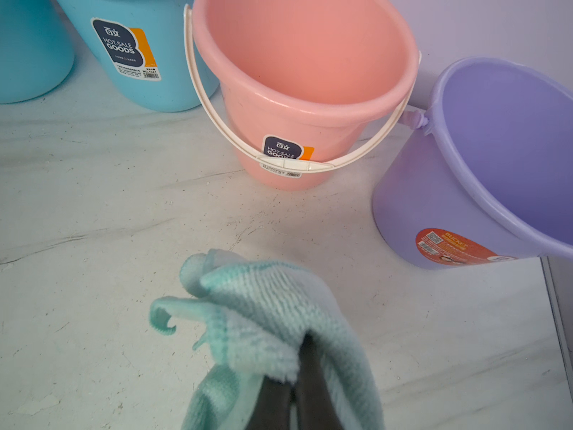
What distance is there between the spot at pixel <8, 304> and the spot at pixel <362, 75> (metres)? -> 0.475
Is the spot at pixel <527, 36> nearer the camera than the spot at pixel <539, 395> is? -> no
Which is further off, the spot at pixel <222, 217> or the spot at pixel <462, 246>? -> spot at pixel <222, 217>
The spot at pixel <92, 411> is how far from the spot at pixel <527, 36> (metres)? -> 0.729
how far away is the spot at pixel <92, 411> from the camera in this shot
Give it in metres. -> 0.246
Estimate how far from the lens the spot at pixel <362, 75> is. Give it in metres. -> 0.301
